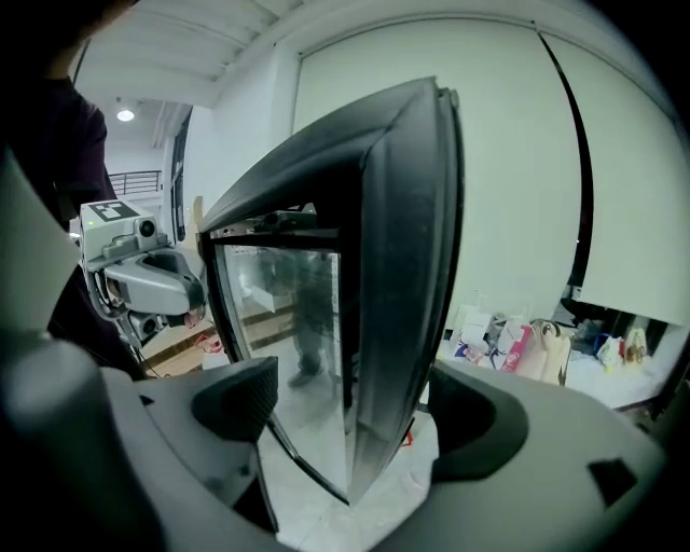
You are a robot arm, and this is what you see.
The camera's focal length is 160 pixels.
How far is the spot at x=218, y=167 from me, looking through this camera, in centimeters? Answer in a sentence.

The range from the camera to the spot at x=218, y=167 is 116 cm.

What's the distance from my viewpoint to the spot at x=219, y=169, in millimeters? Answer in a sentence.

Measured from the camera, the spot at x=219, y=169 is 1159 mm away.

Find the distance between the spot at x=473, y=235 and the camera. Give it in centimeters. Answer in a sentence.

Relative to the camera, the spot at x=473, y=235 sits at a depth of 67 cm.

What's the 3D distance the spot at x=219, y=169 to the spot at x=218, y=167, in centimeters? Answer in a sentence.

The Euclidean distance from the spot at x=219, y=169 to the spot at x=218, y=167 measures 4 cm.

